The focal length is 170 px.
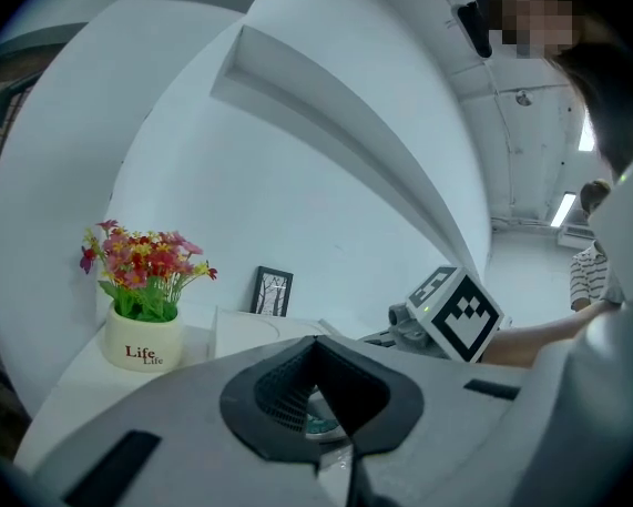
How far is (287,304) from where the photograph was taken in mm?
509

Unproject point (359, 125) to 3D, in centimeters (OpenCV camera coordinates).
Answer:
(16.2, -47.3, 52.4)

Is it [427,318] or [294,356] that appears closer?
[294,356]

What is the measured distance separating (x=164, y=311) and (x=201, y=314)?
0.209 m

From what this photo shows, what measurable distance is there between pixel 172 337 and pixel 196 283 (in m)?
0.252

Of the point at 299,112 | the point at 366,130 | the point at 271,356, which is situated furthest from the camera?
the point at 366,130

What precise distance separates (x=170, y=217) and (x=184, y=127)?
0.813ft

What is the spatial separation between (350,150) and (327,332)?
25.68 inches

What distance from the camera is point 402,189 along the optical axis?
0.823 m

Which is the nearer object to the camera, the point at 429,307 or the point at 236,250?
the point at 429,307

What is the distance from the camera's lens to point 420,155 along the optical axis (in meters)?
0.613

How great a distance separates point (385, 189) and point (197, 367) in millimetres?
866

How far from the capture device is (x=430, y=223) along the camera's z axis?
3.516 feet

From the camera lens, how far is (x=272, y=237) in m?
0.487

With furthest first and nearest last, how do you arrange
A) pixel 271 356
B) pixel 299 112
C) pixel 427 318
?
1. pixel 299 112
2. pixel 427 318
3. pixel 271 356

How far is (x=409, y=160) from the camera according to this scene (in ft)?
2.003

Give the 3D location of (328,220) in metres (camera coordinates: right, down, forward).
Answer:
(0.044, -0.119, 0.589)

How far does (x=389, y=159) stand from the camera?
0.658 metres

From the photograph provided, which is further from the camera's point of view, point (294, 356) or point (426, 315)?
point (426, 315)

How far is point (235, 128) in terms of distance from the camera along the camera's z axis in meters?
0.380

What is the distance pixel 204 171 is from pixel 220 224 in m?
0.149

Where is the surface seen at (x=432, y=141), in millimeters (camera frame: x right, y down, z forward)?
(616, -590, 685)

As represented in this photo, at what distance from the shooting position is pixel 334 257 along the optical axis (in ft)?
2.045
